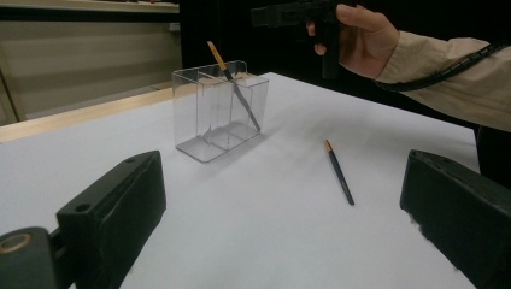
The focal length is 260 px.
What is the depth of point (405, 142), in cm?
44.7
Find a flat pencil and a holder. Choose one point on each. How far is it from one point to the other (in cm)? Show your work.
Flat pencil: pixel (340, 172), depth ≈ 33.1 cm
Holder: pixel (205, 121), depth ≈ 30.0 cm
Offset across the image ≈ 17.6 cm
Depth offset = 33.1 - 30.0 = 3.1 cm
Distance = √(offset across the image² + depth offset²) = √(17.6² + 3.1²) = 17.9 cm
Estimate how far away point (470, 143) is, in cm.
47.2
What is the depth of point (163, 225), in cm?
23.4
